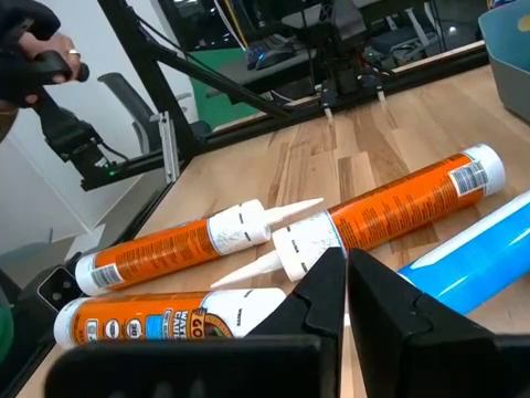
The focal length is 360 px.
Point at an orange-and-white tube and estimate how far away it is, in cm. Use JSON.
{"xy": [182, 247], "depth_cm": 39.7}
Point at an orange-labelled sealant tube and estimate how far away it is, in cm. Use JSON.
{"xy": [204, 314], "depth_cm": 27.4}
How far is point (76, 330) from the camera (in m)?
0.329
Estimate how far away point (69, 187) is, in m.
2.913
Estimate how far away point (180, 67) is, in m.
0.754
